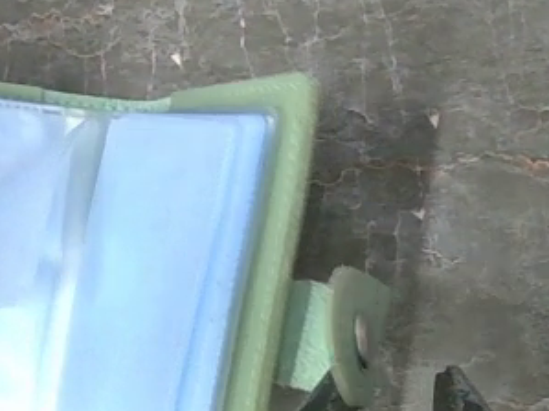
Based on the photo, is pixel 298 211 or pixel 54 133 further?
pixel 54 133

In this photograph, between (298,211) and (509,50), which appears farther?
(509,50)

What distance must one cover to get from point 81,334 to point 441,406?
0.11 meters

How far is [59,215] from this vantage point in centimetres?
20.6

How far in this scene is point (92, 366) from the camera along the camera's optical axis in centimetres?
18.9

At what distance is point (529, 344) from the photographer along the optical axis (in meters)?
0.19

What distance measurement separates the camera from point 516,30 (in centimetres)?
19.4

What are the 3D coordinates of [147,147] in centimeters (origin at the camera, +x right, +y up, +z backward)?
(-2.7, 1.2, -18.4)

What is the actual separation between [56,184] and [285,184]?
0.08 metres

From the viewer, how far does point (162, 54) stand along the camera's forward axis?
0.23m

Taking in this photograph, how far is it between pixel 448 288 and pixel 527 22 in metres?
0.07

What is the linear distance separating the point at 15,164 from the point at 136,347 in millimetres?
59

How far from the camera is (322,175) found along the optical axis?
20.8cm

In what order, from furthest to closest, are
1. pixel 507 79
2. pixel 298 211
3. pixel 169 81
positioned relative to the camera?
pixel 169 81
pixel 507 79
pixel 298 211

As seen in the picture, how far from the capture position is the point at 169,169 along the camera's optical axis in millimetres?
175

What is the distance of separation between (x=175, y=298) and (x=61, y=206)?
53mm

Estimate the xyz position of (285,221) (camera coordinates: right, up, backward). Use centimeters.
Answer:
(0.3, -0.3, -15.3)

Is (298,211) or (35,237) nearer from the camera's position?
(298,211)

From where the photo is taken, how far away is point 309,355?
157mm

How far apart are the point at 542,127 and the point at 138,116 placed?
0.10 meters

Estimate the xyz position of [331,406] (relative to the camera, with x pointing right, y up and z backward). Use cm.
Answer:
(0.9, -3.0, -11.7)

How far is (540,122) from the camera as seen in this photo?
190 mm

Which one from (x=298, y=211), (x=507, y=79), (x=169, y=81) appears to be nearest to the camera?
(x=298, y=211)
